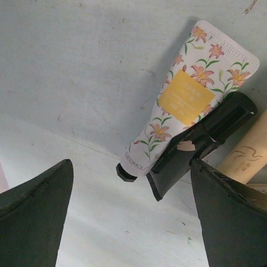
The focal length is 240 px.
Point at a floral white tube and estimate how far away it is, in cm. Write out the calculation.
Location: (189, 91)
Endpoints: (135, 176), (231, 39)
Apparent span = √((231 - 135)² + (176 - 39)²) = 167 px
Physical span ≈ 9.9 cm
Distance from the camera = focal length · physical span / apparent span = 240 · 9.9 / 167 = 14.2 cm
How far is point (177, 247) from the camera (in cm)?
23.0
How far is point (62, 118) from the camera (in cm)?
20.9
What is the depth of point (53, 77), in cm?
18.8
